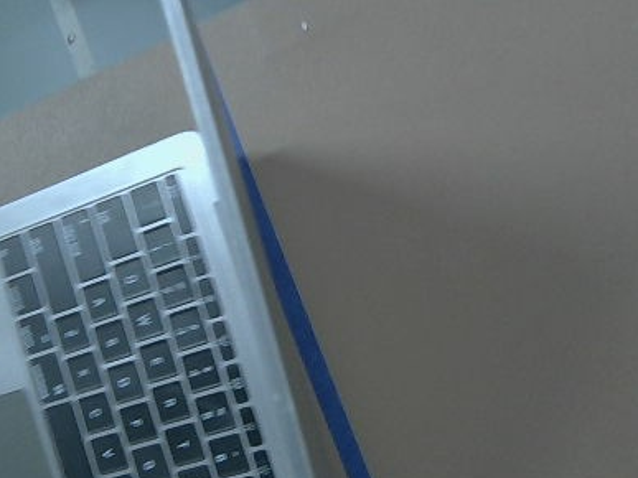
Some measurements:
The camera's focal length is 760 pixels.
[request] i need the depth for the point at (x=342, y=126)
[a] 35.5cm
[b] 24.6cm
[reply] a
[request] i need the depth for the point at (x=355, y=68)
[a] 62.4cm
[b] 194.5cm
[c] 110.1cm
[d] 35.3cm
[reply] d
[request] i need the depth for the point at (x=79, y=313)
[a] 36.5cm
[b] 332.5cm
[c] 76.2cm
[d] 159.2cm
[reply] a
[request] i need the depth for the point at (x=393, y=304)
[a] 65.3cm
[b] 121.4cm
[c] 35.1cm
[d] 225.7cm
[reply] c
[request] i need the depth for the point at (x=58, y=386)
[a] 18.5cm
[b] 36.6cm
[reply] b
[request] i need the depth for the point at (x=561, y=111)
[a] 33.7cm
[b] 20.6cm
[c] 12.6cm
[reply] a
